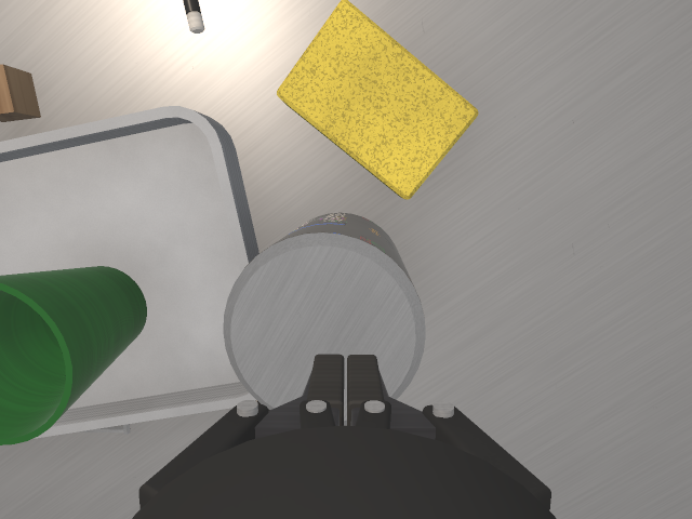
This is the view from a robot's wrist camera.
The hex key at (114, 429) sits 11 inches from the camera.
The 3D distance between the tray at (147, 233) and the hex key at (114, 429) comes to 5 inches.
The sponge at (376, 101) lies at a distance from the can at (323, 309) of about 5 inches.
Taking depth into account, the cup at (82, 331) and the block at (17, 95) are 6 inches apart.
